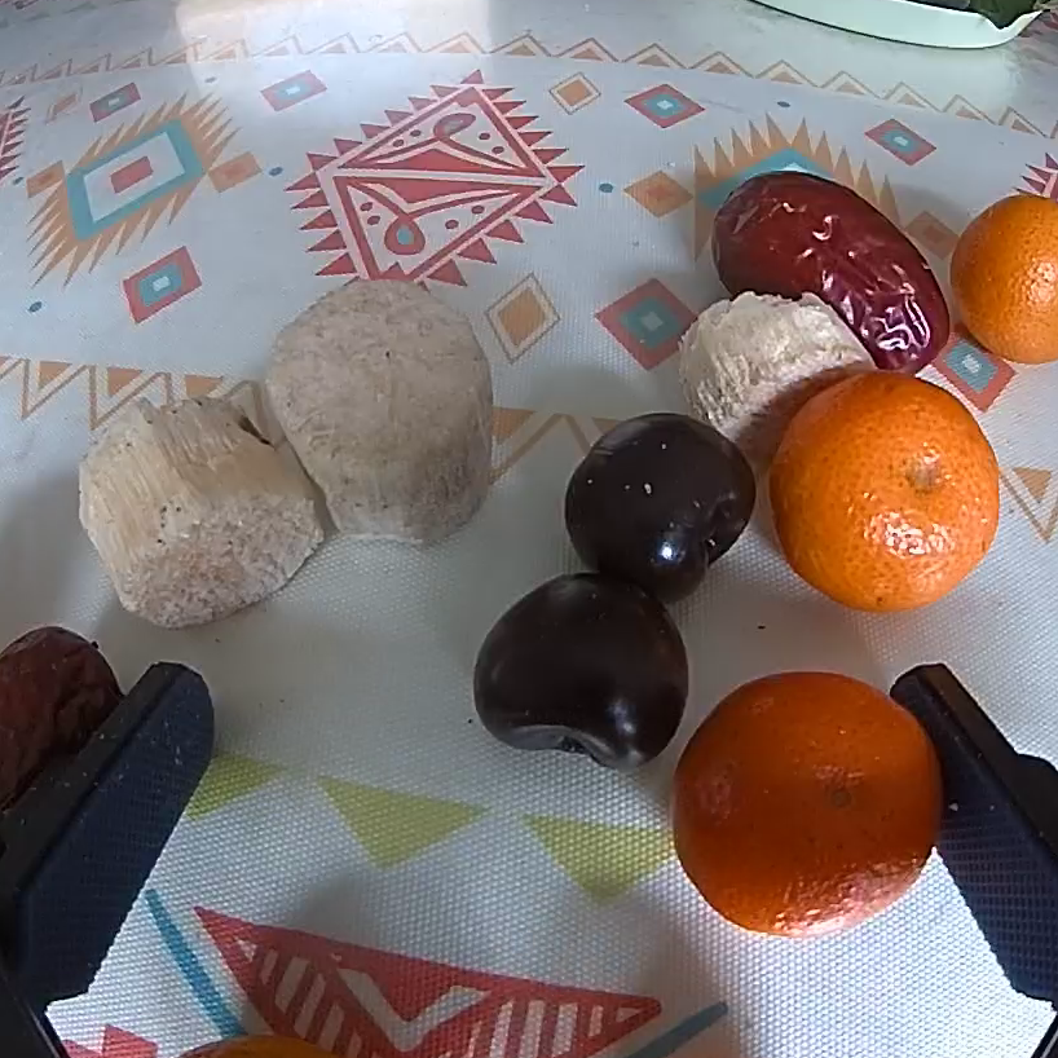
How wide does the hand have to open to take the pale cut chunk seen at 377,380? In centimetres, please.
3.0 centimetres

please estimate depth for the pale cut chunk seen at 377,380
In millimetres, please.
111 millimetres

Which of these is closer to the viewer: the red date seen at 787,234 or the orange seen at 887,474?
the orange

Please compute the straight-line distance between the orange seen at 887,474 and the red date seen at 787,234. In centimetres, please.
5.6 centimetres

